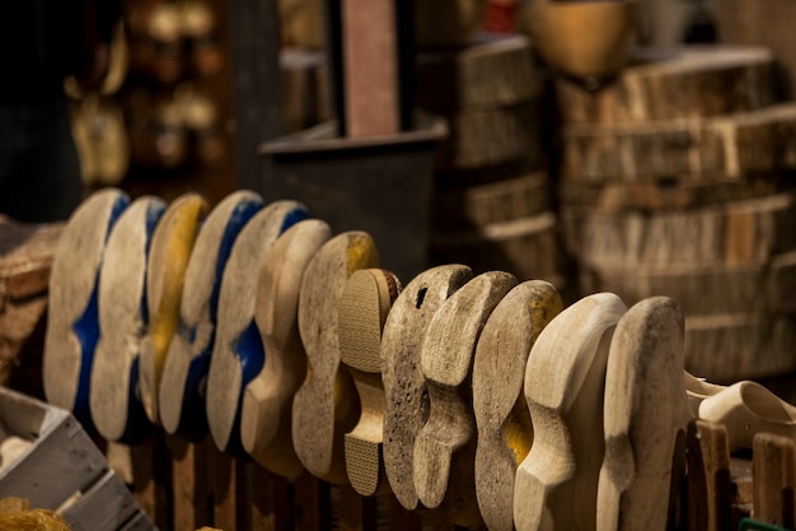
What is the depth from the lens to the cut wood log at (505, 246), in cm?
467.3
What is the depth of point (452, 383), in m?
2.226
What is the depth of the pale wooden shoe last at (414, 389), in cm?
228.2
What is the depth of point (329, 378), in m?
2.401
